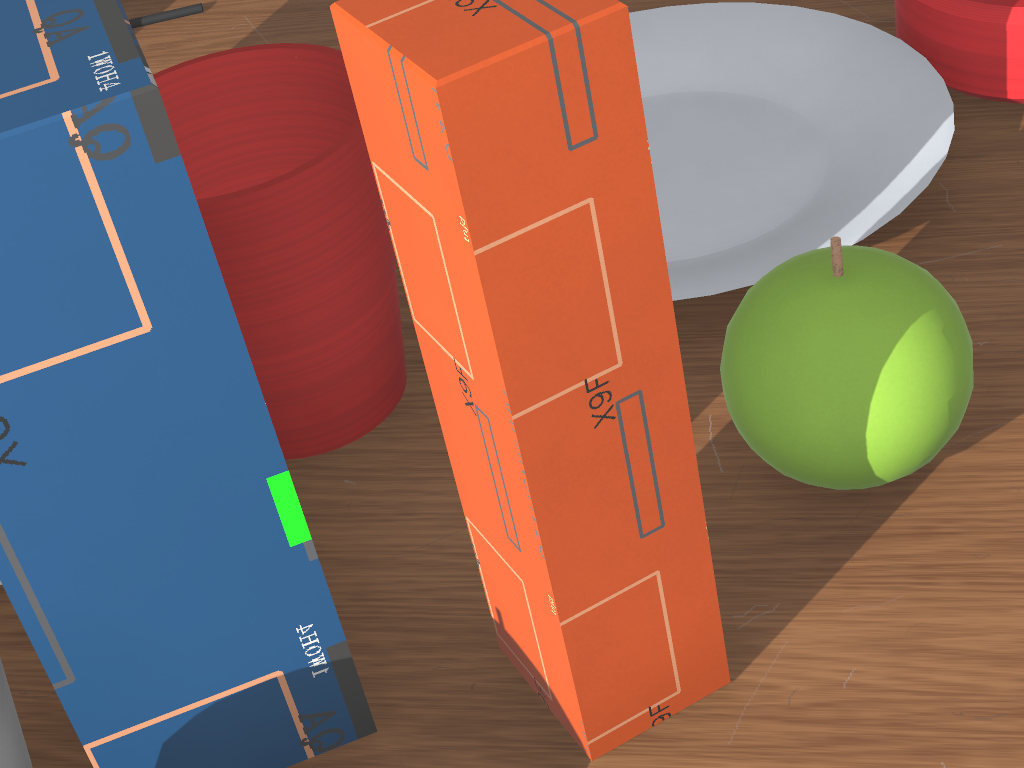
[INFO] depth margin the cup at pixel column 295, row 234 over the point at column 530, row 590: 7.0 cm
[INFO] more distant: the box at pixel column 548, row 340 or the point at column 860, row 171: the point at column 860, row 171
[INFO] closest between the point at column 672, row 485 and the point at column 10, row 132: the point at column 10, row 132
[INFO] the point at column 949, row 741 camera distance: 38.1 cm
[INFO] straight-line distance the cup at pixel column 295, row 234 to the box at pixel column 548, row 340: 13.7 cm
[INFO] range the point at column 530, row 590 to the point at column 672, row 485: 4.0 cm
